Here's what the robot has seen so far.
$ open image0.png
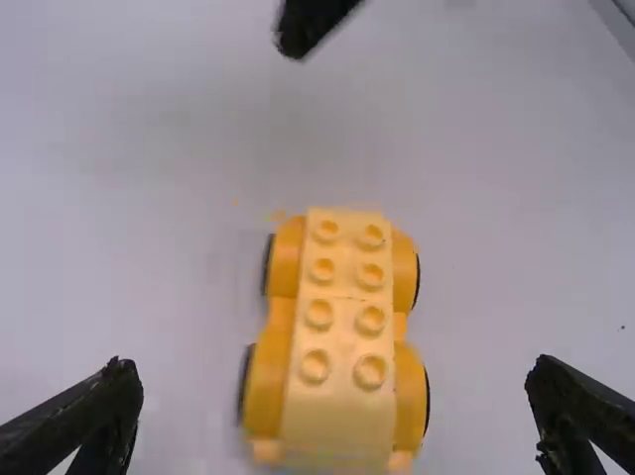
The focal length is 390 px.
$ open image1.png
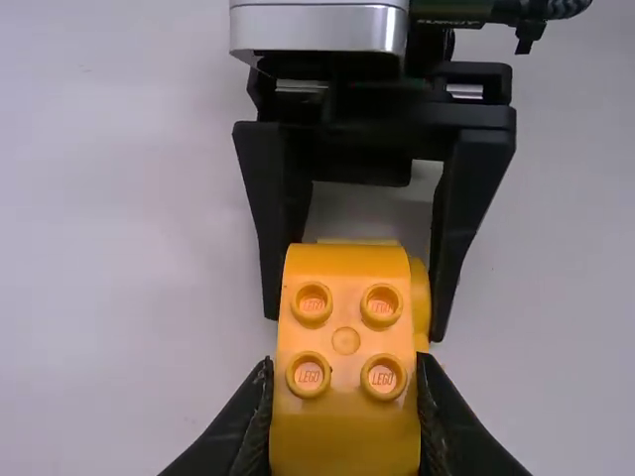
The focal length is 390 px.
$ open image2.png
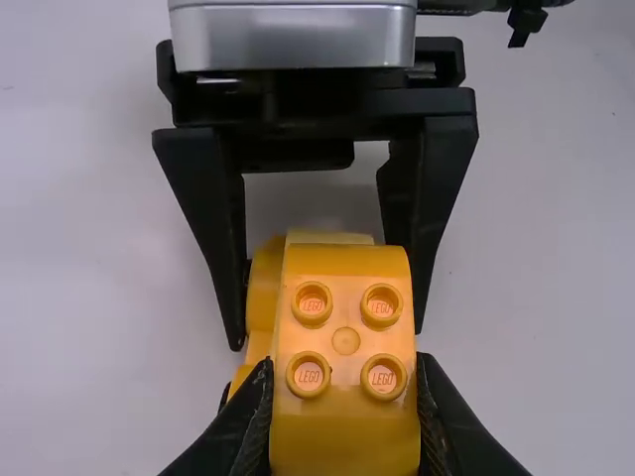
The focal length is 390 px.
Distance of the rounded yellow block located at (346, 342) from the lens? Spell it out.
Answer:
nine centimetres
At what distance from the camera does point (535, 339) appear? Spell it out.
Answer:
sixteen centimetres
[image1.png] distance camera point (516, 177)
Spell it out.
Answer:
twenty-two centimetres
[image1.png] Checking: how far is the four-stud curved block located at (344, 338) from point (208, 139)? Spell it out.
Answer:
eighteen centimetres
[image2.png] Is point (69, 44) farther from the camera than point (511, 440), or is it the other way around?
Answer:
point (69, 44)
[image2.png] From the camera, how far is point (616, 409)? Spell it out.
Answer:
fifteen centimetres
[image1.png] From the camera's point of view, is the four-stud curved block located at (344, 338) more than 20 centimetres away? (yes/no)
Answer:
no
